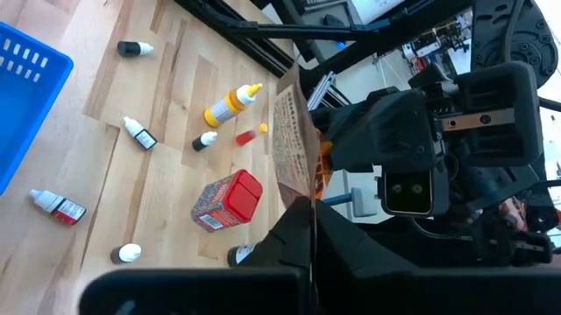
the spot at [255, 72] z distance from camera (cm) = 62
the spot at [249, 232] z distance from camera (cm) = 46
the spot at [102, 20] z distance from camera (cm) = 38
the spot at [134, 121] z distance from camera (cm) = 36
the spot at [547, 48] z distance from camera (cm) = 22
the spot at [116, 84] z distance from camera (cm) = 37
